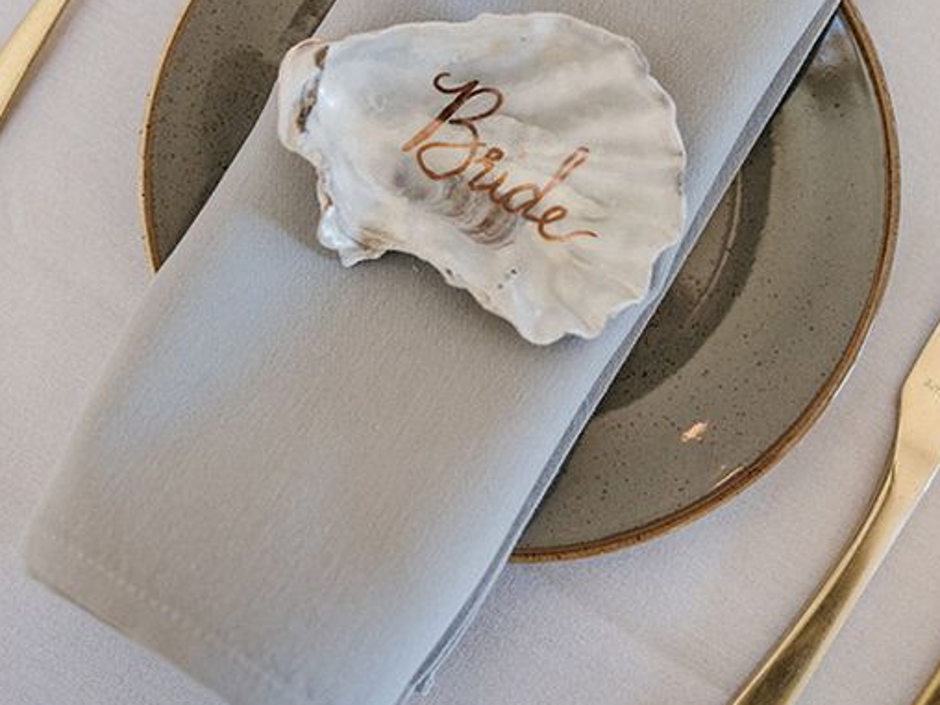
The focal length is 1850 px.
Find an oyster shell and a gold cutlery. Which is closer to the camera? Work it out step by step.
Oyster shell: pixel (493, 161), depth: about 41.0 cm
Gold cutlery: pixel (907, 467), depth: about 46.4 cm
Comparison: 41.0 < 46.4
Closer to the camera: oyster shell
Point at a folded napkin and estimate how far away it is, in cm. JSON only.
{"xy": [380, 374], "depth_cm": 41.2}
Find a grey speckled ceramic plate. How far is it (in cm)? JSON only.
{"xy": [713, 311], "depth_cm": 45.6}
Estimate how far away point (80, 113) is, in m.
0.482
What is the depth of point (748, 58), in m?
0.425
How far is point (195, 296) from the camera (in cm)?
41.3
